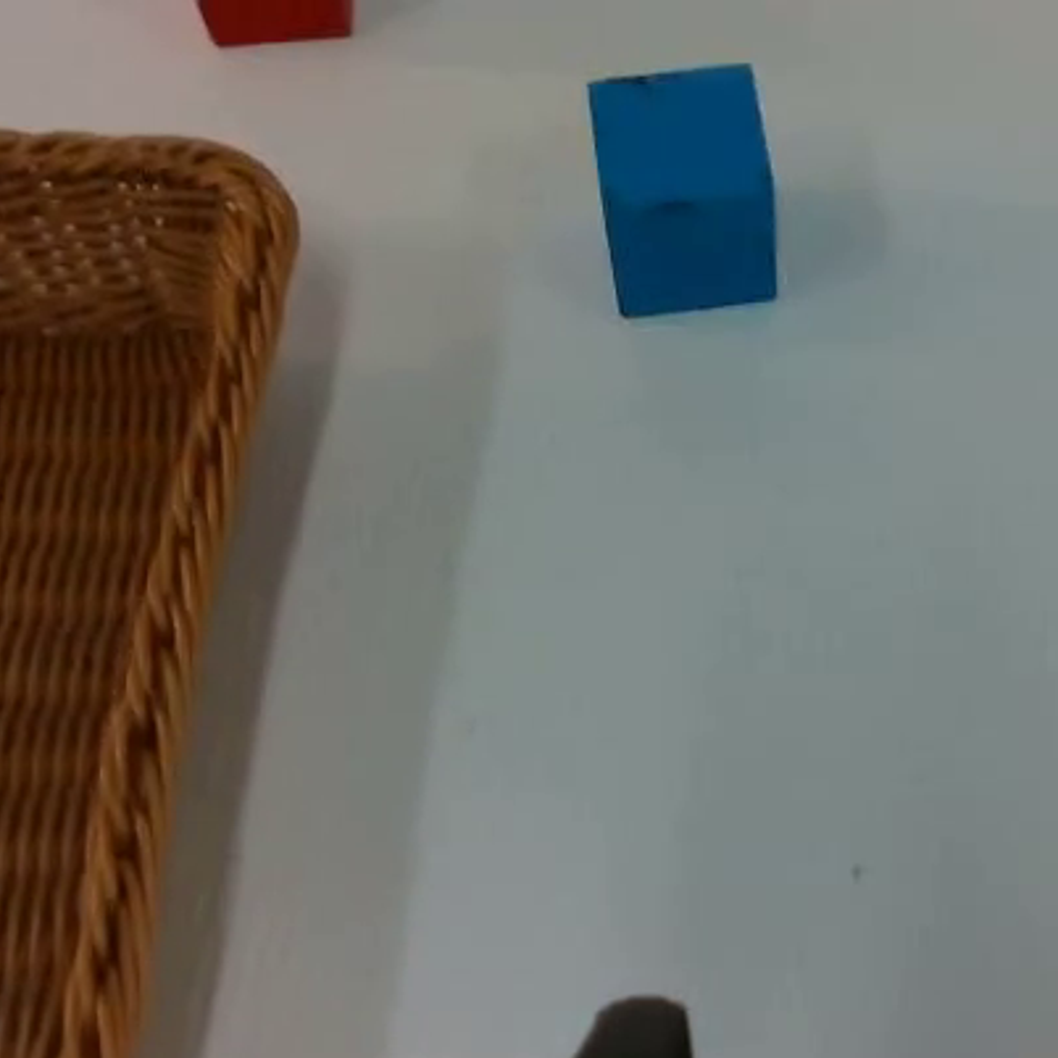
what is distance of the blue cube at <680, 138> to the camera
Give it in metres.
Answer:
Around 0.45 m.
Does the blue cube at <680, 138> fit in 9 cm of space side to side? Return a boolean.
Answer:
True
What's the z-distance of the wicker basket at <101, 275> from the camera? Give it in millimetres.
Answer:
Around 466 mm.
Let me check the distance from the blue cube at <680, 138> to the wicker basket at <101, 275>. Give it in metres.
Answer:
Around 0.17 m.
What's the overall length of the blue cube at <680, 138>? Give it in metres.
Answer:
Around 0.07 m.
